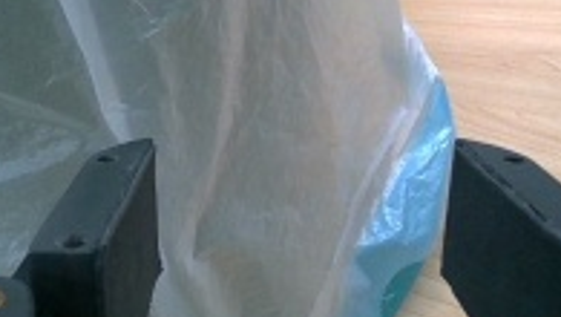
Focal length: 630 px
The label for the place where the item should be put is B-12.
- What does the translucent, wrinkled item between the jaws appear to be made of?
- It appears to be made of thin plastic film.
- Point [309, 168] or the spot located at [409, 226], farther from camera? Format: JSON
- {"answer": "spot located at [409, 226]"}
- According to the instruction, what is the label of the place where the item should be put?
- The item should be put in the place labelled B-12.
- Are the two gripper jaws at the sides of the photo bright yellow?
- No, they are black.
- How far off is point [300, 125] from whoever took this picture? Measure in centimeters. Format: JSON
- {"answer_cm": 16.5}
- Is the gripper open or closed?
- The gripper is open, with its two jaws apart.
